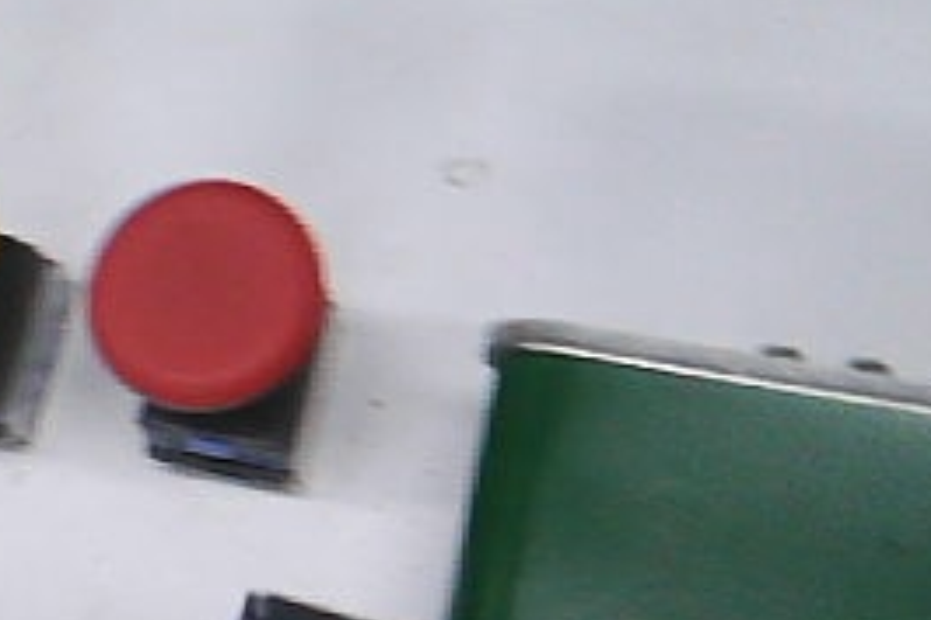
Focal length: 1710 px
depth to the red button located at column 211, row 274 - 27.5 cm
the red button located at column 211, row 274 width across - 3.7 cm
